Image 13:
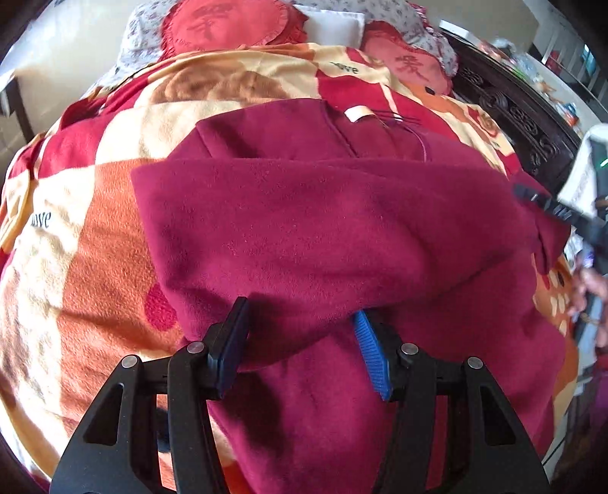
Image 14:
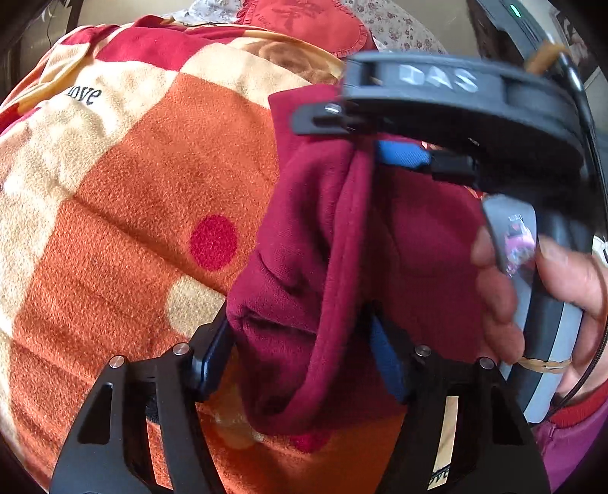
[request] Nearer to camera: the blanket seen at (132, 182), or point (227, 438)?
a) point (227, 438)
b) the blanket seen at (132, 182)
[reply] a) point (227, 438)
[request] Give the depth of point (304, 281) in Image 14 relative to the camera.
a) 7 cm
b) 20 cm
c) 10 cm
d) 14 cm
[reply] c) 10 cm
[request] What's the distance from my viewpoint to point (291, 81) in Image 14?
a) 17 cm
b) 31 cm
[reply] a) 17 cm
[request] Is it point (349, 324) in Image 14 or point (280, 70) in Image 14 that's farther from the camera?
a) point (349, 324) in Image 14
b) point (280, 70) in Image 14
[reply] b) point (280, 70) in Image 14
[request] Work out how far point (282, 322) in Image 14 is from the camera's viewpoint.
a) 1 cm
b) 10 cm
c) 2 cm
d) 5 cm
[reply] b) 10 cm
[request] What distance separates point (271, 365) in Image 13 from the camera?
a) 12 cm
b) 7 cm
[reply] a) 12 cm
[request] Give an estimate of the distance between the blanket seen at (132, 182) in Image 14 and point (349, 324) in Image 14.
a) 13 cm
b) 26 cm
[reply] a) 13 cm
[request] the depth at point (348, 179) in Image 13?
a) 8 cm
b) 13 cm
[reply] b) 13 cm
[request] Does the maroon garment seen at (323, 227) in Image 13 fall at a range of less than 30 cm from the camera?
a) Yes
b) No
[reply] a) Yes
